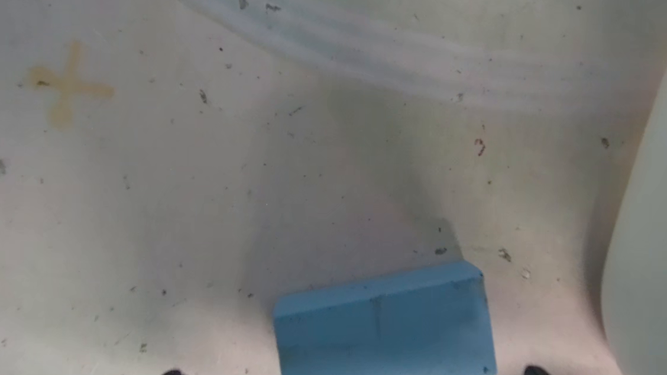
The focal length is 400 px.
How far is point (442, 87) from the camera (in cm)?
13.0
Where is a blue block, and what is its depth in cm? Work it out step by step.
Location: (386, 338)
Edge pixels: (280, 360), (489, 318)
Apparent span = √((489 − 280)² + (360 − 318)²) = 213 px
Physical span ≈ 6.0 cm
Depth = focal length × physical span ÷ apparent span = 400 × 6.0 ÷ 213 = 11.3 cm
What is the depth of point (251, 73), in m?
0.125
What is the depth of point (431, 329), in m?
0.112
